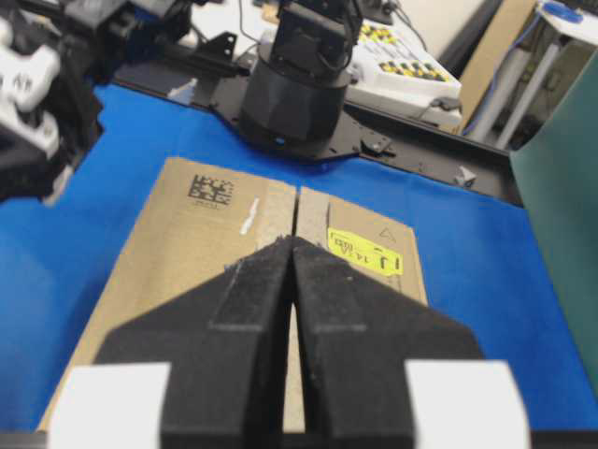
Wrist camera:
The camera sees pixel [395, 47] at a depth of 55 in.
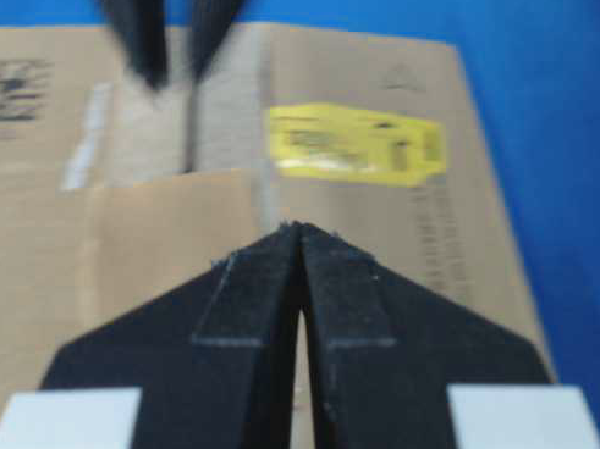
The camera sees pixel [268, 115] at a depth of 11 in.
